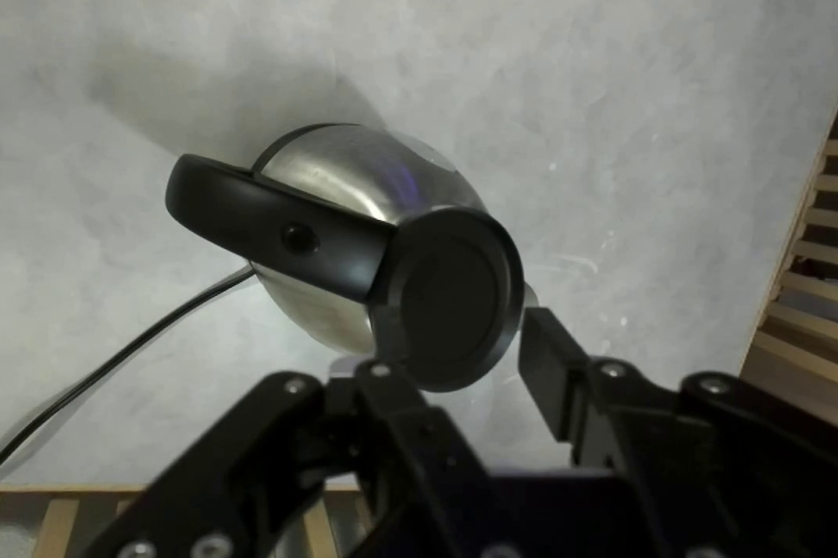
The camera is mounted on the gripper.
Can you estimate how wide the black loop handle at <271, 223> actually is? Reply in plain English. To grasp the black loop handle at <271, 223>, the gripper must open about 3.9 centimetres.
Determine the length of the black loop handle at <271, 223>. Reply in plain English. The estimated length of the black loop handle at <271, 223> is 11.4 centimetres.
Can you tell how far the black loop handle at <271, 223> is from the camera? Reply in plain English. The black loop handle at <271, 223> lies at roughly 26.7 centimetres from the camera.
